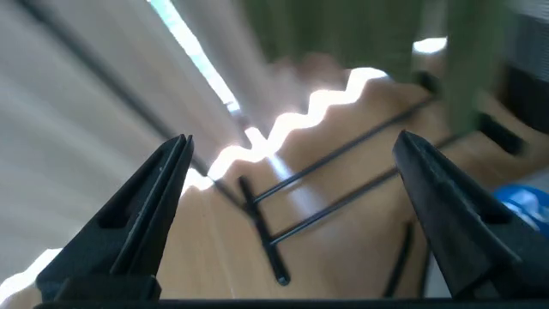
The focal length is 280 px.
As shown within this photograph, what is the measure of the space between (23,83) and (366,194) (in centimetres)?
87.8

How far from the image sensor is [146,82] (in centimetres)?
70.6

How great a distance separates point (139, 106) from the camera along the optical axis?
2.411 feet

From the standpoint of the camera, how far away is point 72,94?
64.7cm

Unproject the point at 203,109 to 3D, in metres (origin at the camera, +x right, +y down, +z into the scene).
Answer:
(-0.197, -0.128, 0.808)

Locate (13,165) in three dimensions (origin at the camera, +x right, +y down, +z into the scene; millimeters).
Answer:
(-693, 32, 738)

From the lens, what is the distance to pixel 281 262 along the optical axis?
78.8 cm

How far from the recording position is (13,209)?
2.765ft

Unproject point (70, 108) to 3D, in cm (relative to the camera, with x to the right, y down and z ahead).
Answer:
(-49.0, -10.9, 67.1)

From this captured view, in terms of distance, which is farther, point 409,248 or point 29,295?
point 29,295

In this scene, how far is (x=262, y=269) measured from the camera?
0.802 m

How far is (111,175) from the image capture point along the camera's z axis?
2.853ft

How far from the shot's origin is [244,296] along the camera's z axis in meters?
0.801

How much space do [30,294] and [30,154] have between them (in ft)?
2.442

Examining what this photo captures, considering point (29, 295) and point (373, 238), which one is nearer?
point (373, 238)

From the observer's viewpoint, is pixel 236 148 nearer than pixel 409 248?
No

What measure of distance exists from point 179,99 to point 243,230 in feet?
1.446

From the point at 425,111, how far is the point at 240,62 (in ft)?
1.885

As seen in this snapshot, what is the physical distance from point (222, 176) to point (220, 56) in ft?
1.487

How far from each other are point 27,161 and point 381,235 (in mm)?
972

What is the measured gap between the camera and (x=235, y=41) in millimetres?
698
